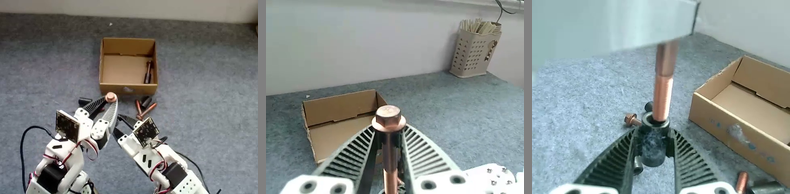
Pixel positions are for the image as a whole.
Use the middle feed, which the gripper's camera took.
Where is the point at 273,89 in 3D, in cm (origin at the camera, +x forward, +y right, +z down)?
(44.1, -29.3, -1.7)

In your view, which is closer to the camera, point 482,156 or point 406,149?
point 406,149

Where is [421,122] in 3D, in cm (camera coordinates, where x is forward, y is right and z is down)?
(41.4, 6.0, 5.8)

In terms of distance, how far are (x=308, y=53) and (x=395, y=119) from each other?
402mm

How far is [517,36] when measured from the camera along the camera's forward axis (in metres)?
0.761

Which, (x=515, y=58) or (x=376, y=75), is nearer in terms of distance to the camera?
(x=376, y=75)

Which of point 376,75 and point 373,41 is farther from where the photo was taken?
point 376,75

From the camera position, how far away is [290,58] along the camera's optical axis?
42.4 centimetres

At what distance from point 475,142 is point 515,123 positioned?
0.155m

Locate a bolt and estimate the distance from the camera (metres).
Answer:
(389, 117), 0.111 metres

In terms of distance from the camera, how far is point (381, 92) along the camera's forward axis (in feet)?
1.666

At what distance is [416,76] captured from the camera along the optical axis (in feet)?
2.044

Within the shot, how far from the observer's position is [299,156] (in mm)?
302

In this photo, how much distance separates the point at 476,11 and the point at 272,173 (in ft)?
2.298

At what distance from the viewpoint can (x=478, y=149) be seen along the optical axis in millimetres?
360

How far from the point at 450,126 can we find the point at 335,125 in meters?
0.251

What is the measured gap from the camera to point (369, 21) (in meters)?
0.465

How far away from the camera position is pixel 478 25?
0.614 metres
